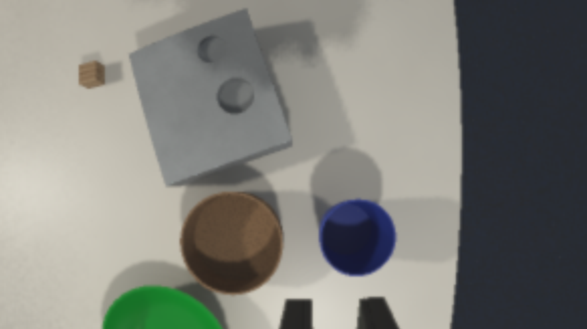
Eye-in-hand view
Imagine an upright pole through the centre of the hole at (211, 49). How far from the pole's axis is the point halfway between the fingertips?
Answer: 6.6 in
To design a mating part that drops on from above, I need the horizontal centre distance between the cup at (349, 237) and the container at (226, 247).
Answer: 3.6 in
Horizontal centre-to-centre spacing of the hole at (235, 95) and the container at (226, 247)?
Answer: 4.4 in
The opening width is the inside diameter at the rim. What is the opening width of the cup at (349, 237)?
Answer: 2.0 in
